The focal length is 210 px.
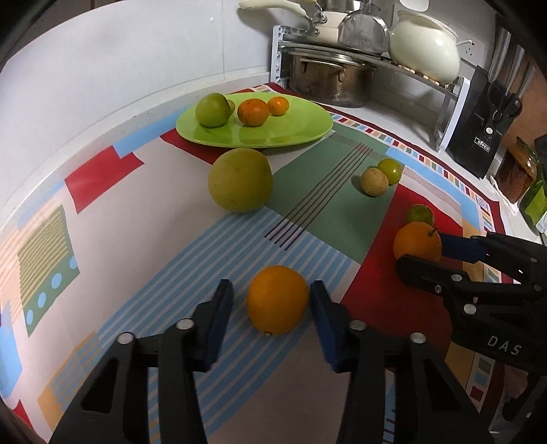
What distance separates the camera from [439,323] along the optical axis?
108 millimetres

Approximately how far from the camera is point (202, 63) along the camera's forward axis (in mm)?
270

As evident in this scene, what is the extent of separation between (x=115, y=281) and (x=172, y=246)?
0.06 meters

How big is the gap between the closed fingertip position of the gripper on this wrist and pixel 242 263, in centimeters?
2.5

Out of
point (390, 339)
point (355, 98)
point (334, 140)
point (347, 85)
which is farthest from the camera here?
point (355, 98)

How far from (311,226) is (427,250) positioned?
0.295 ft

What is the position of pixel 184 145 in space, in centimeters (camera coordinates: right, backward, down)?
(-11.1, -23.6, -11.0)

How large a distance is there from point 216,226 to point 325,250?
0.274ft

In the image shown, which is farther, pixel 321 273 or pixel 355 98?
pixel 355 98

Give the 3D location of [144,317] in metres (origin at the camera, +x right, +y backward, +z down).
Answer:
(-0.082, -0.110, 0.056)

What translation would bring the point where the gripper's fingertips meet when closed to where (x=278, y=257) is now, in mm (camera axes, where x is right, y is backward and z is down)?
(5, -12, -17)

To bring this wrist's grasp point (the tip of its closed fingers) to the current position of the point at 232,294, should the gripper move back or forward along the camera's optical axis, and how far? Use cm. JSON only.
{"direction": "back", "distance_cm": 1.8}

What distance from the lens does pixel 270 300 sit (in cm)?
9.7

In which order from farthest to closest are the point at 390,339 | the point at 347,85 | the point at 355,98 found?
1. the point at 355,98
2. the point at 347,85
3. the point at 390,339

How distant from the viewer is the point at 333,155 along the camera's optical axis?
0.23 m

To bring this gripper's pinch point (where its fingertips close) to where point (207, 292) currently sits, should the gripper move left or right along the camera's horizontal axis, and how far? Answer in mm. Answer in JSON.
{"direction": "left", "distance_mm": 40}

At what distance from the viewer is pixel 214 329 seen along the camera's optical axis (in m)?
0.08

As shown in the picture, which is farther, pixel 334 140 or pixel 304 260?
pixel 334 140

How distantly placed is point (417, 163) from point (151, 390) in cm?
38.2

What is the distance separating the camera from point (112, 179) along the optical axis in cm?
19.5

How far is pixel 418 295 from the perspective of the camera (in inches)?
4.87

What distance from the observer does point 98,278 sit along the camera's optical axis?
122 mm

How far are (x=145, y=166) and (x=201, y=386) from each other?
23.1 centimetres

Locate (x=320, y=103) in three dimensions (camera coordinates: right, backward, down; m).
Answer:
(0.102, -0.369, -0.266)

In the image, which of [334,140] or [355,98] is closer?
[334,140]

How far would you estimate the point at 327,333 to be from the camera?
0.08 metres
